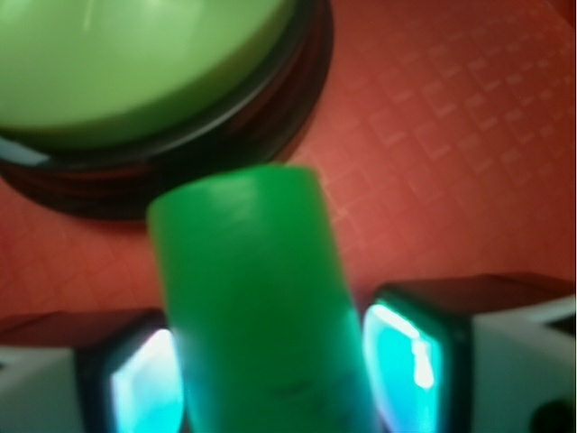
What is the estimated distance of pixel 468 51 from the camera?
0.296 ft

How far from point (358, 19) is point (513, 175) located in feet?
0.22

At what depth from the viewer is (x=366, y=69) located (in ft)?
0.29

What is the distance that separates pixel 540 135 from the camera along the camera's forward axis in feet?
0.29

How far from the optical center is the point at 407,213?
0.268 feet

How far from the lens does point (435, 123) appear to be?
3.38 inches

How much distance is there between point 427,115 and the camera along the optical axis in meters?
0.09

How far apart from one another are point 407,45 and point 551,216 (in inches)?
2.73

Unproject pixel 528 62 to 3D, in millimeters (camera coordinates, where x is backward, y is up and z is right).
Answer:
(-91, 55, 88)

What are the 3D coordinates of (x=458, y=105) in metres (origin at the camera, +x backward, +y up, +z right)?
(-0.087, 0.035, 0.056)

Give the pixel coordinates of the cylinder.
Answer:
(253, 280)

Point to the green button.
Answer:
[136,63]

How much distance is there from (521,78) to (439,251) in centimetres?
6.8

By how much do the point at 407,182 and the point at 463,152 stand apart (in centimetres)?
2.1

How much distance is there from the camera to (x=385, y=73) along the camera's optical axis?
0.286 feet

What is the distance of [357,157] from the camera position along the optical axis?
0.08 meters
